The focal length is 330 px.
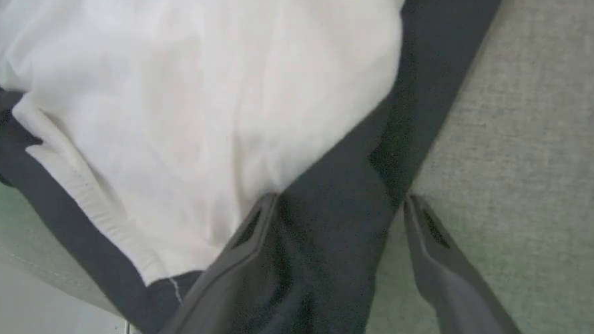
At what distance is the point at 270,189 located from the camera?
0.386 ft

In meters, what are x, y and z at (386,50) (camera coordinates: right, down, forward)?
(0.027, -0.036, 0.097)

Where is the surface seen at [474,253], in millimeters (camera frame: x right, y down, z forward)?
(53, 26, 93)

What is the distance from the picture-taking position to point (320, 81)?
0.10 meters

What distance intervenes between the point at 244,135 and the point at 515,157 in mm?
87

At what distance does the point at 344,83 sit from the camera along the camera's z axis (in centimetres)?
10.1

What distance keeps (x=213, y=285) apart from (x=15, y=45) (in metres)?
0.18

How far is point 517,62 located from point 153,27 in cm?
13.8

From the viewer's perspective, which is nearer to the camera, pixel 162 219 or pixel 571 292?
pixel 571 292

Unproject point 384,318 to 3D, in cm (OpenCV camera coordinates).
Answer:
(2.9, 5.1, 10.8)

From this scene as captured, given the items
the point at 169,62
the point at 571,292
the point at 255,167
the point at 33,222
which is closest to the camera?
the point at 571,292

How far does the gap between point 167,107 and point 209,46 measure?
0.03m

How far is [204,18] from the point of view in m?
0.13

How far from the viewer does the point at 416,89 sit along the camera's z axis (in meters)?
0.10

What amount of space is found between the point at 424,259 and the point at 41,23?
8.08 inches

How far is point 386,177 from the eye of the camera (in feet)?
0.34

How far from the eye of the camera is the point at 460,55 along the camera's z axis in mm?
92

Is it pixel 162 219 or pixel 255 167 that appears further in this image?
pixel 162 219

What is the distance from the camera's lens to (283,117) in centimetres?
10.9

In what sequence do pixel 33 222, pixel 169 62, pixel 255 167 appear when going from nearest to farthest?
pixel 255 167 < pixel 169 62 < pixel 33 222

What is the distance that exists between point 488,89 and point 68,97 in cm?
17.9

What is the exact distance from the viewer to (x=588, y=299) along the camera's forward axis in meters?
0.08
